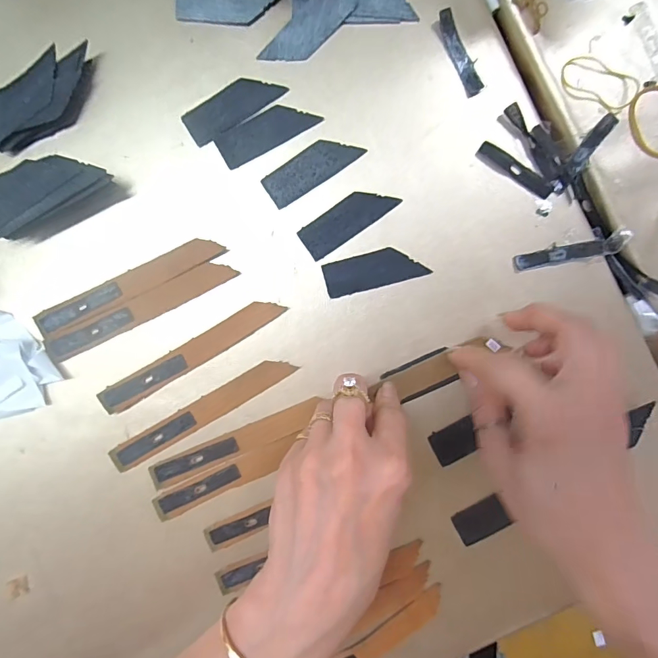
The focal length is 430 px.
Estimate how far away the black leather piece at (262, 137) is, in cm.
26.7
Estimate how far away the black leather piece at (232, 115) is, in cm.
26.7
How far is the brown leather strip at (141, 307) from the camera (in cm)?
27.1
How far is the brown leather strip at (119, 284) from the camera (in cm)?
26.8
